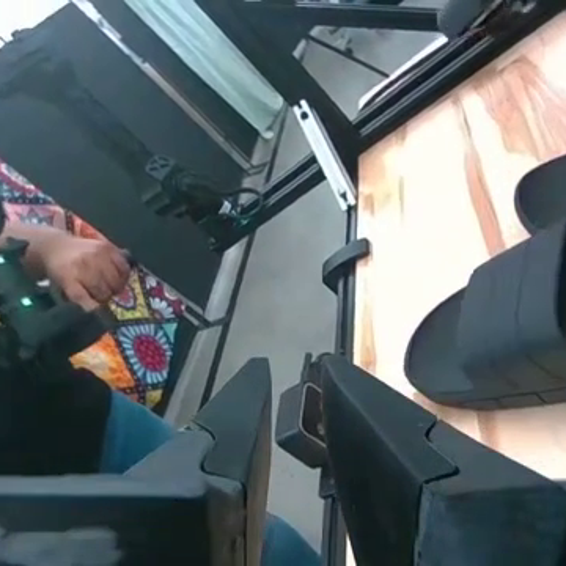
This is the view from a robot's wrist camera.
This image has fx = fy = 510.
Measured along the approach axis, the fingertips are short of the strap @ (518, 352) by 13.4cm.
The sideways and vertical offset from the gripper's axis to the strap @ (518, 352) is 12.6cm to the right and 6.7cm down.
